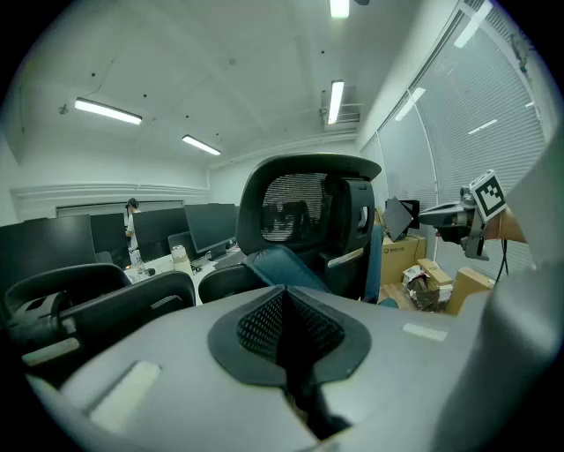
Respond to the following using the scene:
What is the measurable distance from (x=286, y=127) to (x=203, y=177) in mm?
3030

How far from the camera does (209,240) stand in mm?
826

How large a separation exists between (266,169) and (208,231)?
0.830m

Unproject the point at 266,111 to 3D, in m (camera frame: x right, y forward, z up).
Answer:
(-0.370, 2.447, 2.509)

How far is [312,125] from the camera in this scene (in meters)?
3.107

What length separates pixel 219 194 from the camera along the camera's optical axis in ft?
13.572

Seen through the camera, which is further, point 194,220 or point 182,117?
point 182,117

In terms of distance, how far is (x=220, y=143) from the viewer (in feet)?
10.836

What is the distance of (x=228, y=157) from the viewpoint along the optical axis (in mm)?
3809

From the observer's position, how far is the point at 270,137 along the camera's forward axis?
11.429ft

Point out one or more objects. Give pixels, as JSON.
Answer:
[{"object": "chair", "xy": [303, 212]}]

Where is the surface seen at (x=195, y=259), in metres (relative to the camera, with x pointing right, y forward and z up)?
(-0.687, 0.910, -0.283)

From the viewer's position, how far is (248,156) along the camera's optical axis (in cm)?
360.1

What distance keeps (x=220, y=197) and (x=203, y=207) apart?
12.186 ft

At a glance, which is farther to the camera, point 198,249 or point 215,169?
point 215,169

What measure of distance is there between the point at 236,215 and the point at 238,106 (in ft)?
8.390

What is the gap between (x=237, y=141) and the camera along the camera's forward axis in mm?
3451
